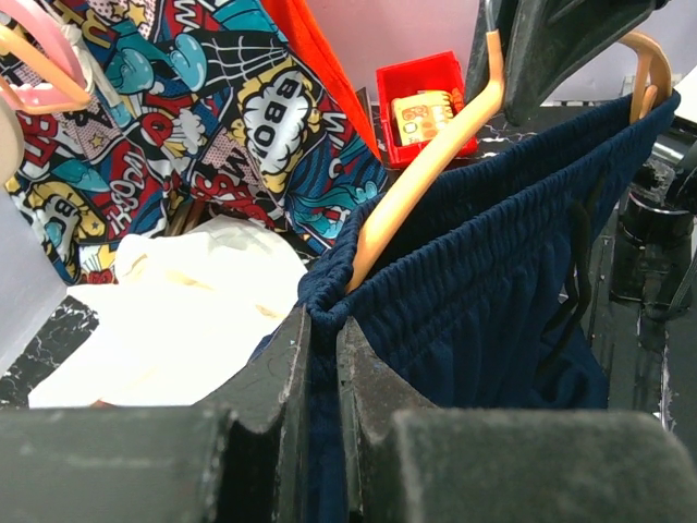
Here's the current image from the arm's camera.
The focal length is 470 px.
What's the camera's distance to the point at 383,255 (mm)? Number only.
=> 184
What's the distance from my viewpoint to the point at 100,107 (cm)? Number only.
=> 57.1
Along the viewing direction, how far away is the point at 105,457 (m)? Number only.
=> 0.030
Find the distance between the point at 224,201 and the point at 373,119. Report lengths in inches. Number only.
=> 12.1
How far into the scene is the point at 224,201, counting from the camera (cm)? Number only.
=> 62.9
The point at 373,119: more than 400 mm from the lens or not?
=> yes
